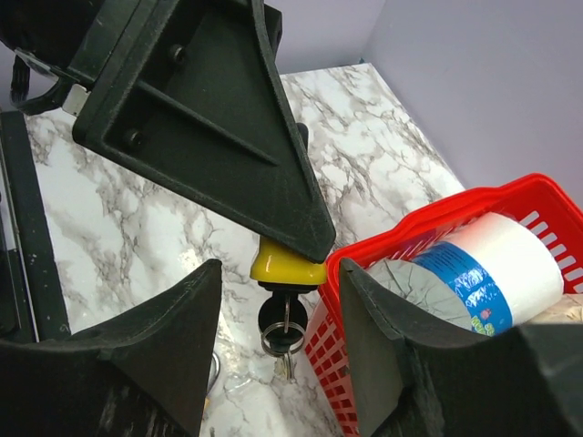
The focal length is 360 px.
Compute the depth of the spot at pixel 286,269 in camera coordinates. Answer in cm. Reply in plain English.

The distance between the lens and the spot at pixel 286,269 is 13.0 centimetres.

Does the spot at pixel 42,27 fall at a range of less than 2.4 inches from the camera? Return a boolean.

false

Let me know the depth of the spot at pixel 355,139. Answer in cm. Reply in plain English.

The spot at pixel 355,139 appears at a camera distance of 71.1 centimetres.

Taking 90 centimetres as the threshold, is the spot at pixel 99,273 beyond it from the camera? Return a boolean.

false

